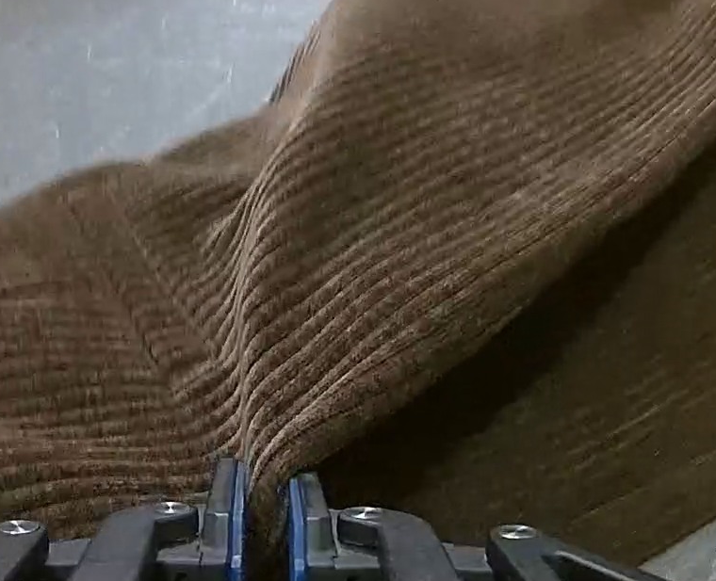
### What depth does the camera see the spot at [424, 81] at? In cm, please. Digits only.
18.1

### Seen from the camera, which is farther off, the spot at [131, 93] or the spot at [425, 307]?
spot at [131, 93]

### So how far is the spot at [653, 549] from the spot at [425, 307]? In cm, please. Digits only.
9.5

### Please report the distance between the lens and the spot at [653, 549]. In cm, please. Digits only.
17.0

